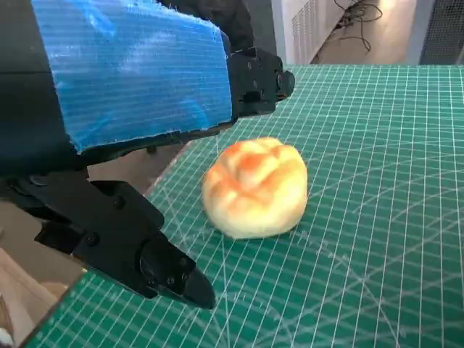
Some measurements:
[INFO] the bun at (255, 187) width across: 7.5 centimetres
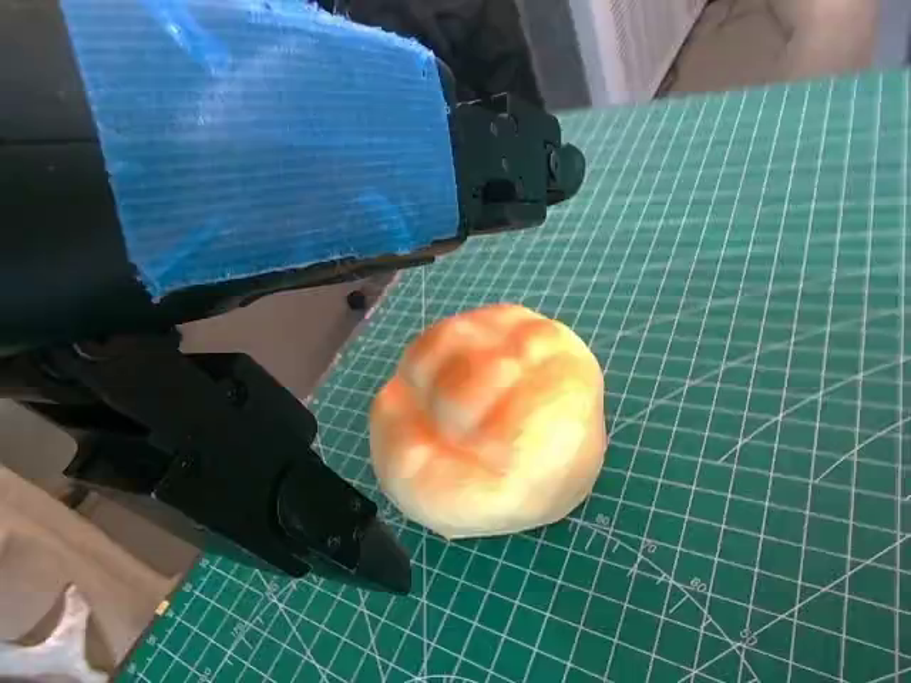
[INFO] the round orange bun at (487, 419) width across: 7.4 centimetres
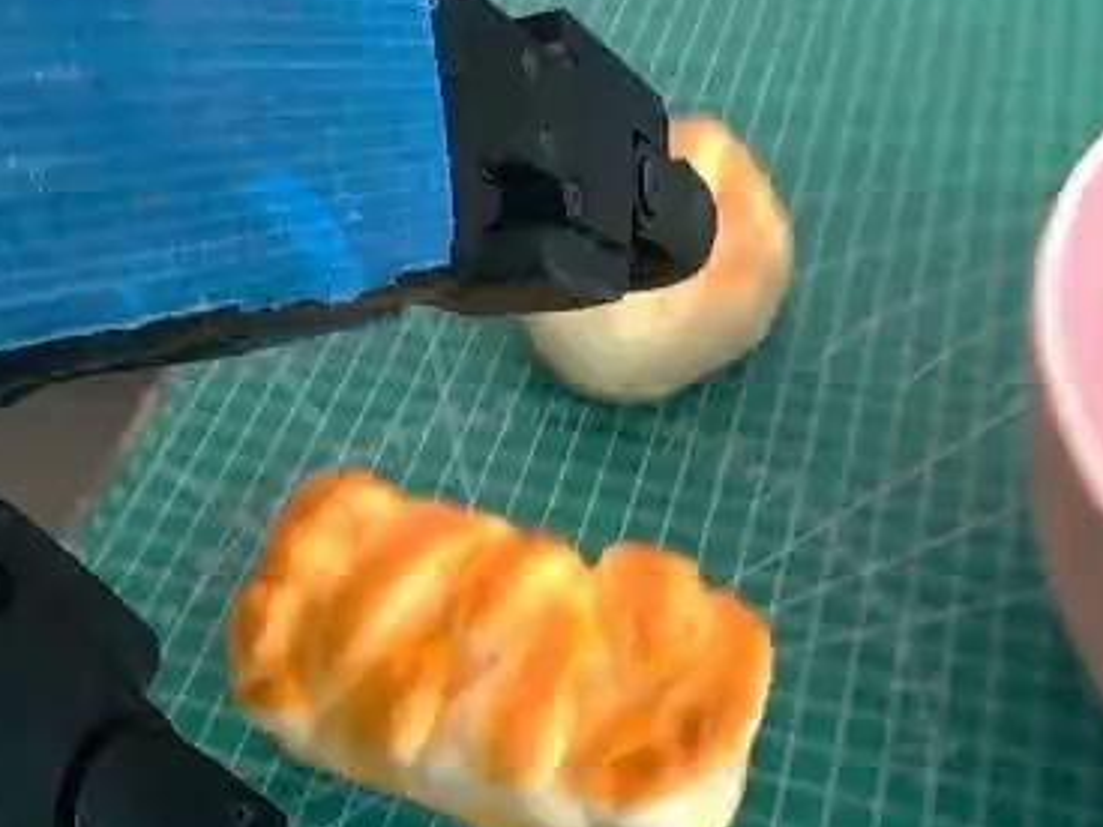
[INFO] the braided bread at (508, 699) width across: 5.9 centimetres
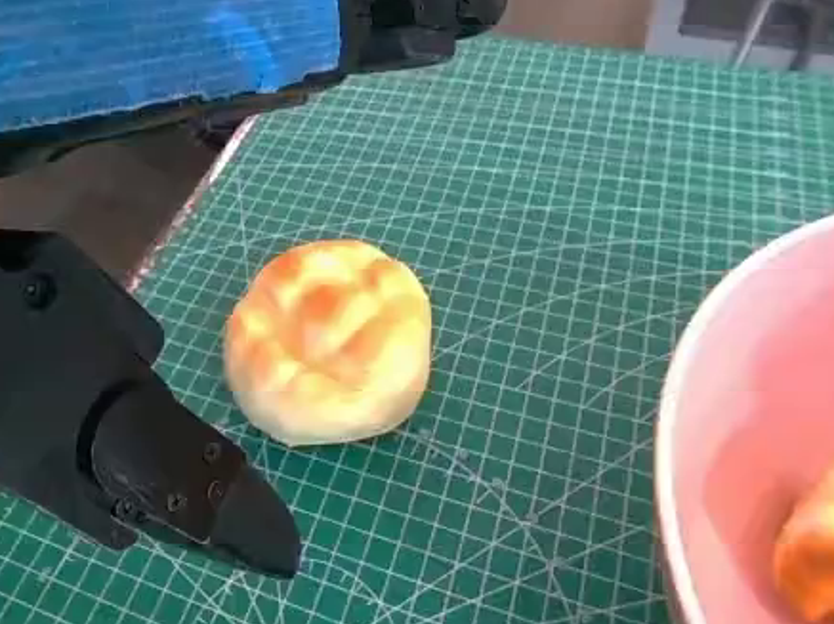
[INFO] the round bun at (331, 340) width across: 7.5 centimetres
